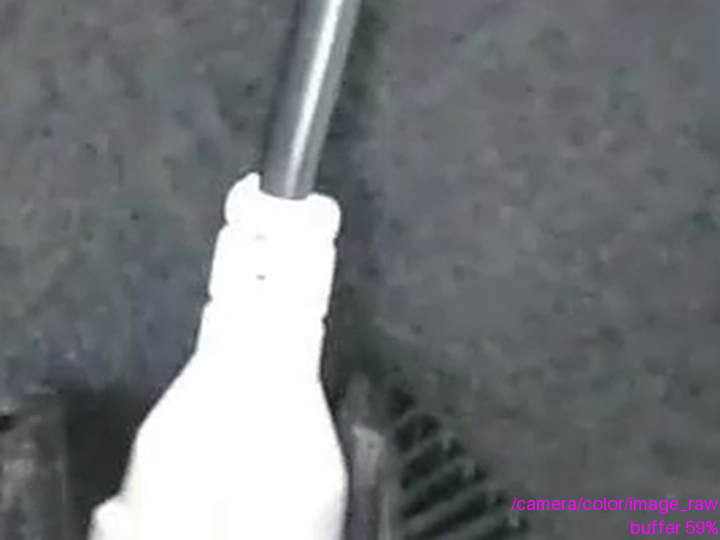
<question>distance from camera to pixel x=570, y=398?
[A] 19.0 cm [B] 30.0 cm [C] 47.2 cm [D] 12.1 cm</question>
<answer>D</answer>
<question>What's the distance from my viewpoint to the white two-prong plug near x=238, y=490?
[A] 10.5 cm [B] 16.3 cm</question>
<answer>A</answer>
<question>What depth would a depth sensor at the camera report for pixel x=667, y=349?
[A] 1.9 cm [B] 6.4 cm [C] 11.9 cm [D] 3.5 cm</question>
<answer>C</answer>
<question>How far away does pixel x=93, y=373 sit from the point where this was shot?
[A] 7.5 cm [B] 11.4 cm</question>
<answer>B</answer>
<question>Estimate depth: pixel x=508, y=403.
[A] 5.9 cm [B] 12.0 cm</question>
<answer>B</answer>
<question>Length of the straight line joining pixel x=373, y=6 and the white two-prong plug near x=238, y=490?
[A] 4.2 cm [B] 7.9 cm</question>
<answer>A</answer>
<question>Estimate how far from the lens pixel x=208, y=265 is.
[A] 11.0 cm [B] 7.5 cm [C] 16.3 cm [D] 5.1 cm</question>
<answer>A</answer>
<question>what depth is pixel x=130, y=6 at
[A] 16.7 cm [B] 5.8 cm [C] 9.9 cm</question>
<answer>C</answer>
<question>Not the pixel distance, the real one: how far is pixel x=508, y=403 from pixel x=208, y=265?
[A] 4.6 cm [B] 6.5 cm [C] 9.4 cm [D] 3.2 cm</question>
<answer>D</answer>
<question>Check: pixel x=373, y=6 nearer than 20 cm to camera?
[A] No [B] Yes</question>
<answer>B</answer>
